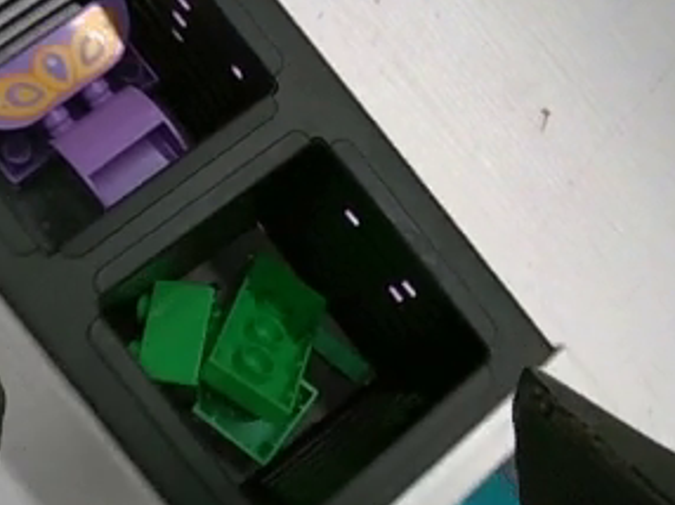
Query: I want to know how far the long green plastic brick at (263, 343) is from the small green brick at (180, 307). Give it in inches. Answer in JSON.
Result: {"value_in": 1.5}
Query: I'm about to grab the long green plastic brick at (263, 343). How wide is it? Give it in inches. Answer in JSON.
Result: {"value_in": 1.3}
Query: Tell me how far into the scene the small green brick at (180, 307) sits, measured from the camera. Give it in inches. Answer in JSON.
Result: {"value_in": 11.4}
